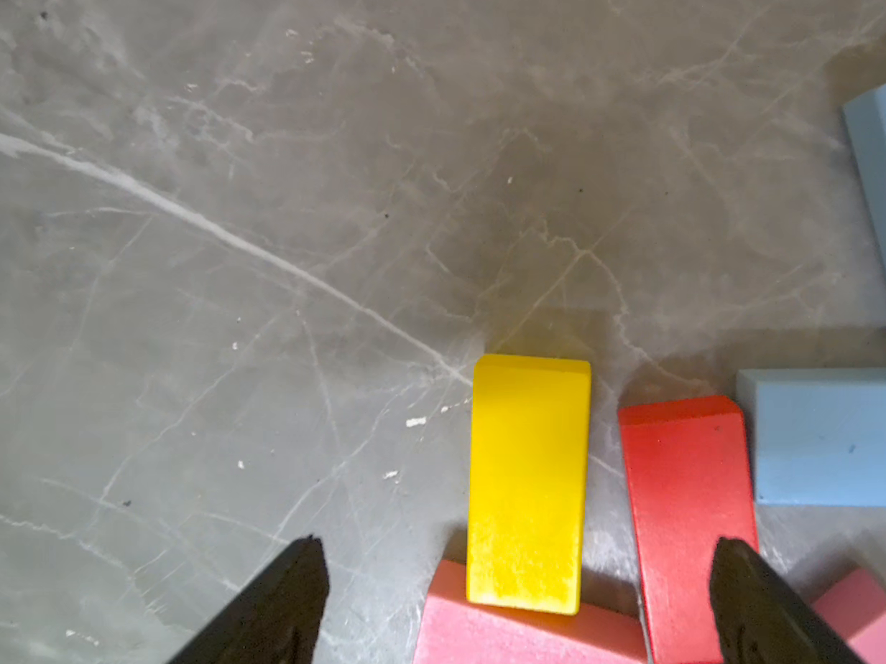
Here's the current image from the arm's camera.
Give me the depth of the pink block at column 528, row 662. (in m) Roughly 0.133 m.
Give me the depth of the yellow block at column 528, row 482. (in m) Roughly 0.130 m.
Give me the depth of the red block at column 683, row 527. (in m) Roughly 0.125 m.
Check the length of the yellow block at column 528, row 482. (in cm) Roughly 6.5 cm.
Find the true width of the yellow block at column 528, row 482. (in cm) Roughly 3.1 cm.
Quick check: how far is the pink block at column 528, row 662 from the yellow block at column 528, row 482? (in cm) Roughly 4.8 cm.
